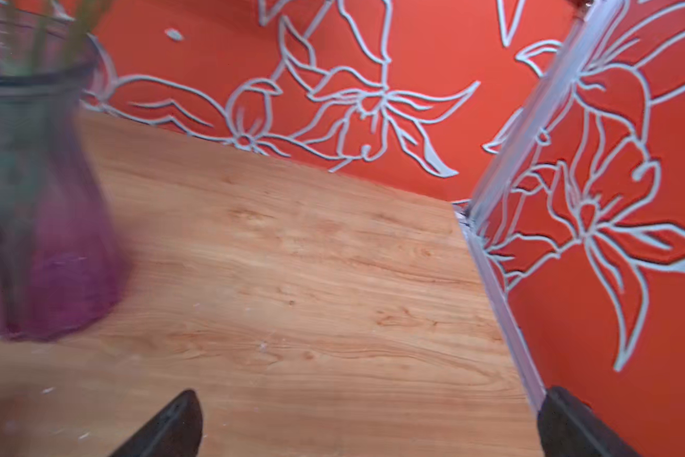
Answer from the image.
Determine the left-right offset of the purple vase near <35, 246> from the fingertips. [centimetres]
left 24.9 cm

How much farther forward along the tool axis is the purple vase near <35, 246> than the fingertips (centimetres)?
15.4 cm

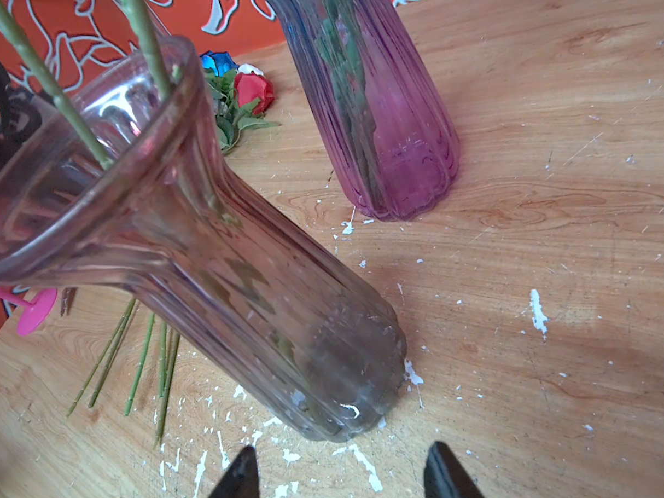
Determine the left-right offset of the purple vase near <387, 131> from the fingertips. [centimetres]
right 2.8 cm

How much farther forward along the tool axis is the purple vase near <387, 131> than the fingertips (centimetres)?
21.7 cm

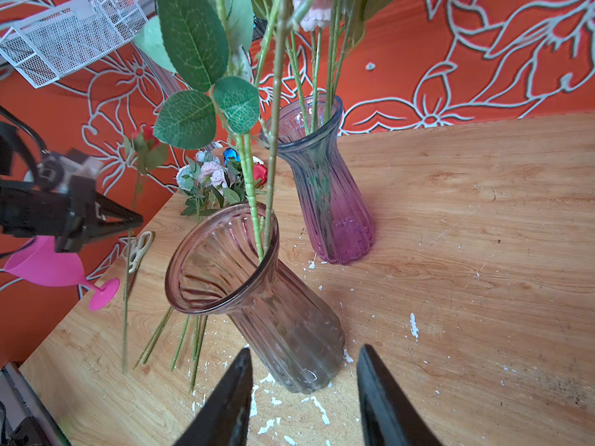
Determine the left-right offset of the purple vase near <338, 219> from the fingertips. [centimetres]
right 4.1 cm

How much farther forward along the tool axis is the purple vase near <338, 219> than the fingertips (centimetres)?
25.2 cm

